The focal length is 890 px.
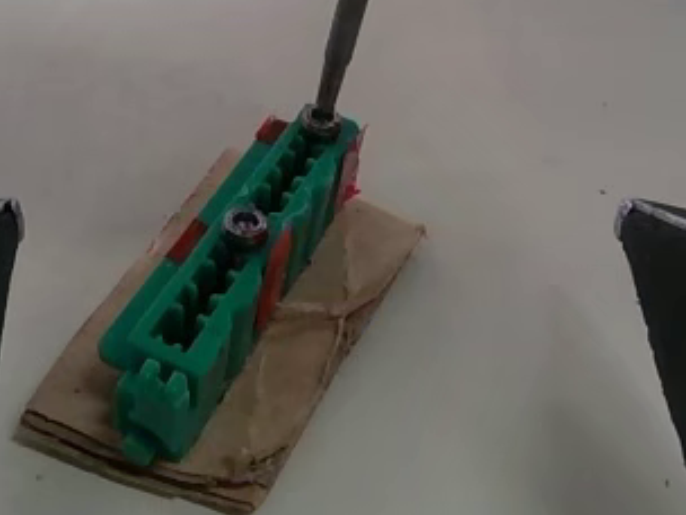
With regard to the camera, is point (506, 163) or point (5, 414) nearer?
point (5, 414)

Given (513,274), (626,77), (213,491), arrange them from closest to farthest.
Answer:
1. (213,491)
2. (513,274)
3. (626,77)

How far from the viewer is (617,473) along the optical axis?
10.0 cm

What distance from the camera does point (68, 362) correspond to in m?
0.098

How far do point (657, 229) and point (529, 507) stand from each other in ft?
0.101

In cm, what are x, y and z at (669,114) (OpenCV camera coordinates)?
(5.1, -2.3, 14.5)

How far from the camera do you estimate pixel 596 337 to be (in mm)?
112

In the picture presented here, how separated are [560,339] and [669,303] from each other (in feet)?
0.064

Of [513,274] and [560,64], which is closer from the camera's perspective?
[513,274]

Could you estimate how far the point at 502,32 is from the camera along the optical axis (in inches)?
6.13

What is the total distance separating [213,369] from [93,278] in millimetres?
29

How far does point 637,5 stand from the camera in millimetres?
167

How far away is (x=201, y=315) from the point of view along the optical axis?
0.306ft

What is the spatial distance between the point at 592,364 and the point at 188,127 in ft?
0.208

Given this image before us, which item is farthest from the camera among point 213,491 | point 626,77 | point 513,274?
point 626,77

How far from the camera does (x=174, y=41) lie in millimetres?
143

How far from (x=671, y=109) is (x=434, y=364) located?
6.7 cm

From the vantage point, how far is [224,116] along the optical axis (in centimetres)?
13.2

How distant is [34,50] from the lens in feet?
0.450

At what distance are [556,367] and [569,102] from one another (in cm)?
5.3

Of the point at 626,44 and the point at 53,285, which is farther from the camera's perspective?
the point at 626,44

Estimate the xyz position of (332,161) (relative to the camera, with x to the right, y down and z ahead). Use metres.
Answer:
(-0.001, -0.012, 0.108)

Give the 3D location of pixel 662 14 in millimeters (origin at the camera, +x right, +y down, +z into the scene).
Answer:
(58, -44, 166)
